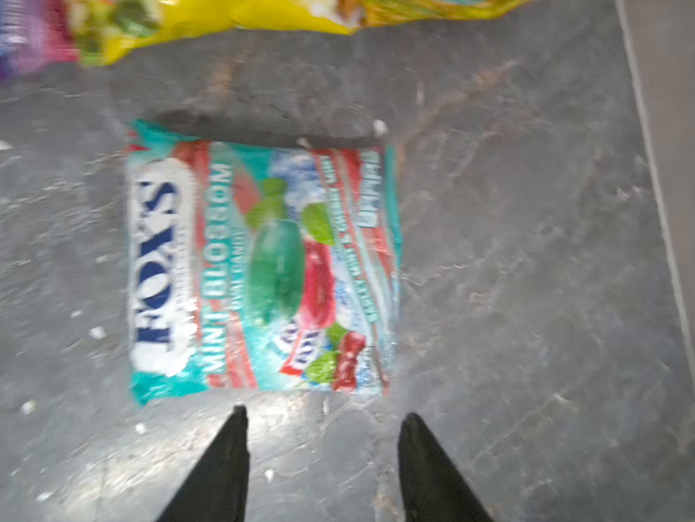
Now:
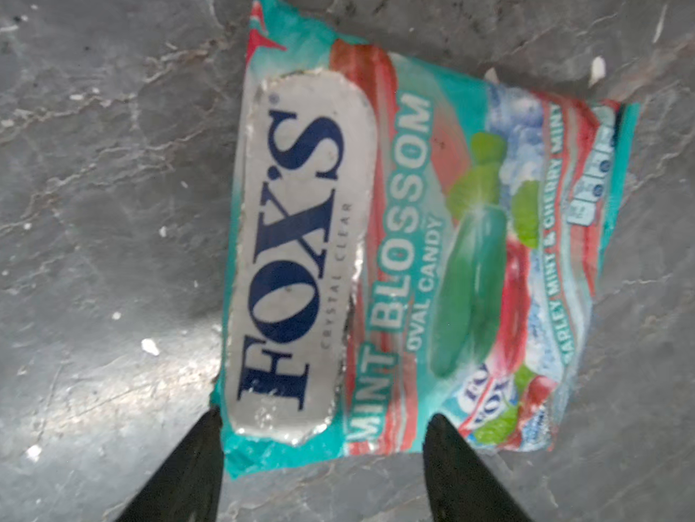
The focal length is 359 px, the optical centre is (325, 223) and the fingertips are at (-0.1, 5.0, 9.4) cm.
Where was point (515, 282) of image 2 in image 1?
[317, 267]
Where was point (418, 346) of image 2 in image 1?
[238, 307]
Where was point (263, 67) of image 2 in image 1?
[136, 161]
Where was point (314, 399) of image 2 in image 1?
[176, 343]
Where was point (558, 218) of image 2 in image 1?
[350, 224]
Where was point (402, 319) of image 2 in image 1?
[225, 290]
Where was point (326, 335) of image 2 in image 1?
[178, 303]
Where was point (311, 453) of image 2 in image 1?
[185, 384]
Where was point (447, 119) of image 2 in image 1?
[243, 173]
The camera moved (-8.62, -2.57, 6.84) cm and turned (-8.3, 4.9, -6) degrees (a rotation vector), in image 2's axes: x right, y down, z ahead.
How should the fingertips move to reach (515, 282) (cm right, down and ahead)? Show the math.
In image 1: (317, 267)
Lens distortion: small
With the camera's turn undone = (317, 267) rotated by (8.3, -4.9, 6) degrees = (284, 212)
Disparity in x = 284 - 515 = -231 px
Pixels from centre = 284 - 325 = -41 px
Depth = (focal length * move right - pixels from centre * move ahead) / disparity = (359 * (-8.62) - (-41) * 6.84) / (-231) = (-3094.58 - (-280.44)) / (-231) = -2814.14 / (-231) = 12.2 cm
Right of the camera = (x - centre x) * depth / focal length = (515 - 325) * 12.2 / 359 = 6.5 cm
Down from the camera = (y - centre y) * depth / focal length = (282 - 223) * 12.2 / 359 = 2.0 cm
From the fingertips = (right, down, depth) - fingertips = (6.5, 2.0, 12.2) - (-0.1, 5.0, 9.4) = (6.6, -3.0, 2.8) cm
Would closing now pinch that exact spot? no
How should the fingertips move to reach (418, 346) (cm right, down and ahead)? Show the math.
In image 1: (238, 307)
Lens distortion: small
With the camera's turn undone = (238, 307) rotated by (8.3, -4.9, 6) degrees = (201, 244)
Disparity in x = 201 - 418 = -217 px
Pixels from centre = 201 - 325 = -124 px
Depth = (focal length * move right - pixels from centre * move ahead) / disparity = (359 * (-8.62) - (-124) * 6.84) / (-217) = (-3094.58 - (-848.16)) / (-217) = -2246.42 / (-217) = 10.4 cm
Right of the camera: about 2.7 cm
Down from the camera: about 3.3 cm
From the fingertips = (right, down, depth) - fingertips = (2.7, 3.3, 10.4) - (-0.1, 5.0, 9.4) = (2.8, -1.7, 1.0) cm
Would closing now pinch that exact spot? no
